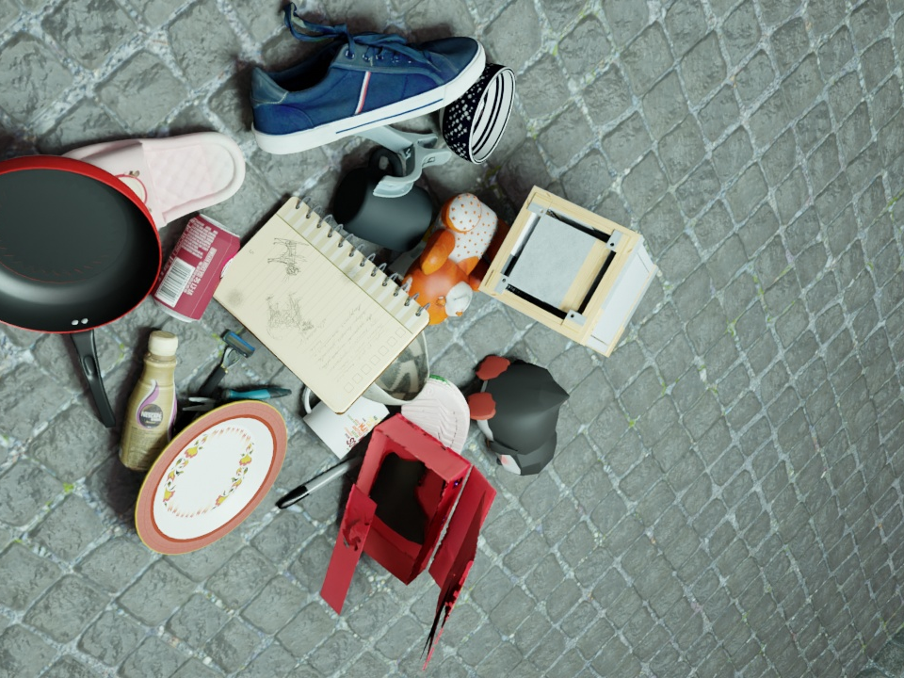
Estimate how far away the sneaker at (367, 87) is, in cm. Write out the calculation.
Opposite edges: (255, 67), (452, 102)
Physical size across the line of sight ≈ 22.4 cm
Apparent size = √((452 − 255)² + (102 − 67)²) = 200 px
Focal length ≈ 860 px
Distance from the camera = focal length × physical size ÷ apparent size = 860 × 22.4 ÷ 200 = 96.3 cm
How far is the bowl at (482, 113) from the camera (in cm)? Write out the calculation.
Opposite edges: (515, 77), (447, 147)
Physical size across the line of sight ≈ 12.1 cm
Apparent size = √((515 − 447)² + (147 − 77)²) = 98 px
Distance from the camera = focal length × physical size ÷ apparent size = 860 × 12.1 ÷ 98 = 106.2 cm
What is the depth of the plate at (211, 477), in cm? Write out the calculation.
Opposite edges: (278, 410), (144, 544)
Physical size across the line of sight ≈ 23.9 cm
Apparent size = √((278 − 144)² + (544 − 410)²) = 190 px
Distance from the camera = focal length × physical size ÷ apparent size = 860 × 23.9 ÷ 190 = 108.2 cm
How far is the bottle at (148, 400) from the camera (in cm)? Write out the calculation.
Opposite edges: (170, 332), (135, 471)
Physical size across the line of sight ≈ 17.0 cm
Apparent size = √((170 − 135)² + (471 − 332)²) = 143 px
Distance from the camera = focal length × physical size ÷ apparent size = 860 × 17.0 ÷ 143 = 102.2 cm
